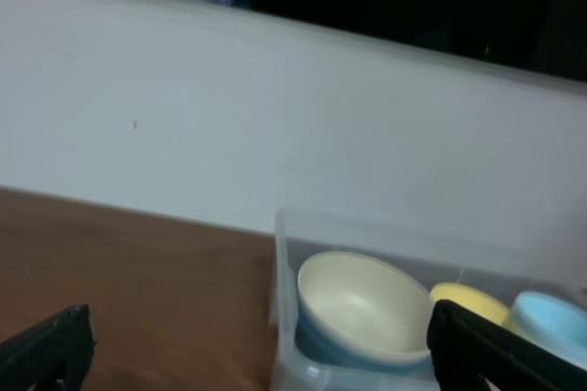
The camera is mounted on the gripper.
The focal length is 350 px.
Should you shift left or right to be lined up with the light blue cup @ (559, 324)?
It's right for the light blue cup @ (559, 324).

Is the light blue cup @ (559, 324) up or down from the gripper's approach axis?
It's down.

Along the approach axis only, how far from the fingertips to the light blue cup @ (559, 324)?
189 mm along the approach axis.

